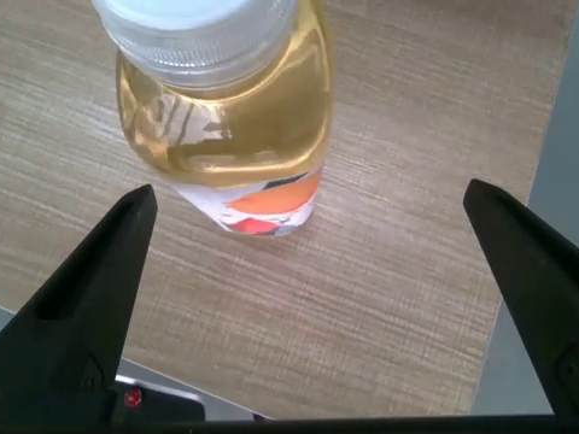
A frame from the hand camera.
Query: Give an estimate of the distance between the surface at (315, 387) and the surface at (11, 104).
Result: 27.7 centimetres
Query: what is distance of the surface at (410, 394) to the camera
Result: 21.9 centimetres
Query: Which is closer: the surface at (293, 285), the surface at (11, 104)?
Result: The surface at (293, 285)
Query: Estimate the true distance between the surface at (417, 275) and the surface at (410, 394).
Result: 6.6 centimetres
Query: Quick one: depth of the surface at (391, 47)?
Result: 26.6 centimetres
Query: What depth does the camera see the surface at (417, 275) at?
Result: 23.1 centimetres
